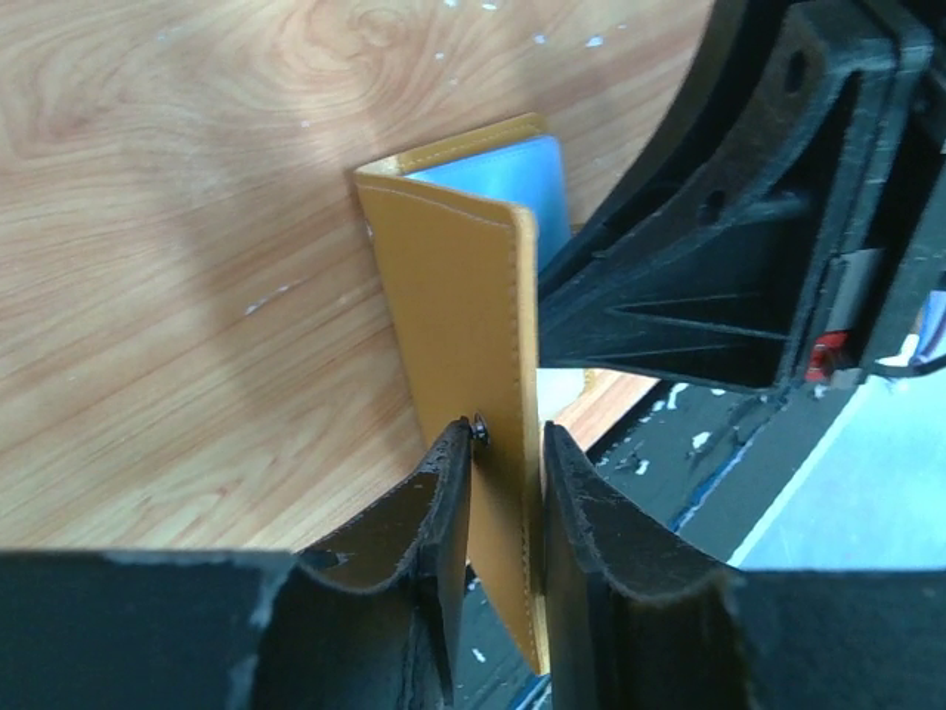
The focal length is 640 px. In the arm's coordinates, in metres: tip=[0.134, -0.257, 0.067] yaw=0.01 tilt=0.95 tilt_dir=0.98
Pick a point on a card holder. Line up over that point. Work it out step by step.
Card holder: pixel (478, 169)
Where the gripper would land: (412, 402)
Offset right in the image ≈ 0.027 m
Offset up in the image ≈ 0.068 m
Image right, in the arm's axes = (cos(yaw), sin(yaw)) = (cos(0.01), sin(0.01)) = (1.000, 0.010)
Image up, in the arm's axes = (-sin(yaw), cos(yaw)) = (-0.010, 1.000)
Move = offset right × image right + offset up × image up = 0.027 × (1.000, 0.010) + 0.068 × (-0.010, 1.000) = (0.026, 0.068) m
Goal = tip + move = (0.134, -0.257) + (0.026, 0.068) = (0.160, -0.189) m
Distance to move = √(0.026² + 0.068²) = 0.073 m
Lined up before moving (within 0.02 m)? 0.073 ≥ 0.02, so no
